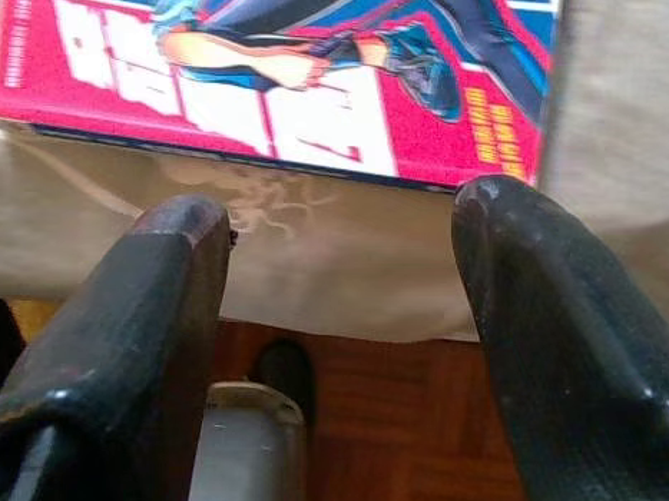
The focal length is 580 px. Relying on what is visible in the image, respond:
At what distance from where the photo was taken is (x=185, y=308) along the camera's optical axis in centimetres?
6.8

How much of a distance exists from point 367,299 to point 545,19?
13.5 cm

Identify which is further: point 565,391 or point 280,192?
point 280,192

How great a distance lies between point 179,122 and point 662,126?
18.8cm

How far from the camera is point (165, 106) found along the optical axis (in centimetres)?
22.2

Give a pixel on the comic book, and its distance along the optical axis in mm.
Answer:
[285,40], 223 mm

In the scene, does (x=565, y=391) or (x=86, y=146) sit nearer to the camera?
(x=565, y=391)

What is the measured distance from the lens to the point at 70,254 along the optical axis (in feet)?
0.84

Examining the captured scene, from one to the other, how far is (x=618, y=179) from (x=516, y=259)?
0.17 meters

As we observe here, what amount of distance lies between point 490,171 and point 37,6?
0.19 m

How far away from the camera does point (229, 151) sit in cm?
22.0

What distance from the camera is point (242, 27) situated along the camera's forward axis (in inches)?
8.78

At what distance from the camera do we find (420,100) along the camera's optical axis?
0.728 feet

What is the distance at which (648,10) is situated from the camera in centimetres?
22.5

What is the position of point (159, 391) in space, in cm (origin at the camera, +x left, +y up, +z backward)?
(1.8, -1.5, -6.0)

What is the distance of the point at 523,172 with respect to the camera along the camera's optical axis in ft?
0.72

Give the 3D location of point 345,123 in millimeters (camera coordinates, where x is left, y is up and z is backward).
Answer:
(-4, 49, -222)
